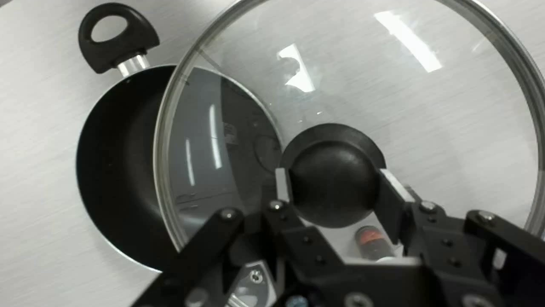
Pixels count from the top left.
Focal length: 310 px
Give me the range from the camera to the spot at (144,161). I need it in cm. 44.0 centimetres from the camera.
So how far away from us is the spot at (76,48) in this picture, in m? 0.437 metres, roughly.
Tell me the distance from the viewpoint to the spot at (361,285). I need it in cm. Close to 7.7 centimetres.
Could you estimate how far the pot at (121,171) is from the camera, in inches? Close to 17.0 inches.
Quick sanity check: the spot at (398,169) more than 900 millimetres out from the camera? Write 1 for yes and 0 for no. 0
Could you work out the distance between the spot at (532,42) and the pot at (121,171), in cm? I get 56.8 centimetres.
